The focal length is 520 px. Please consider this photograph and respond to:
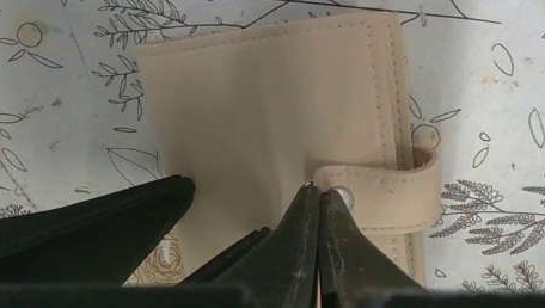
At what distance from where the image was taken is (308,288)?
3.20 inches

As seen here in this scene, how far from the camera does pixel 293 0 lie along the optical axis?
0.512 feet

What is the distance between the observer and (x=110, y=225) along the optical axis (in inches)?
5.67

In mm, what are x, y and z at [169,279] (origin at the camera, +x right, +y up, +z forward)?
(-37, -45, 192)

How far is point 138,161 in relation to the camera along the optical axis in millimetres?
180

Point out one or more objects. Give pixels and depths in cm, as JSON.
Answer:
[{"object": "card holder", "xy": [277, 97], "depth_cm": 15.9}]

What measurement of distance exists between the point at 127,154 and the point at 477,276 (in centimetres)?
12.6

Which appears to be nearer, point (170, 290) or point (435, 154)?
point (170, 290)

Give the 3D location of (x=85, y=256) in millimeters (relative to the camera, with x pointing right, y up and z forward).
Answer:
(-49, -27, 142)

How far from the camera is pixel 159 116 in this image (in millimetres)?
170

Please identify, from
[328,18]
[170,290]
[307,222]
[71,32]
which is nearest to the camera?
[170,290]

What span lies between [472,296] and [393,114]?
0.126 metres

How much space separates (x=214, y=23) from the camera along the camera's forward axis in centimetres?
16.2

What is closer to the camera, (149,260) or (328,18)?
(328,18)

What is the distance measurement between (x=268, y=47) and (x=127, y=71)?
49 millimetres

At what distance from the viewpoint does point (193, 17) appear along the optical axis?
0.163m

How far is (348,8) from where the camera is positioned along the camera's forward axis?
0.154 metres

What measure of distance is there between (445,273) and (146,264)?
0.345ft
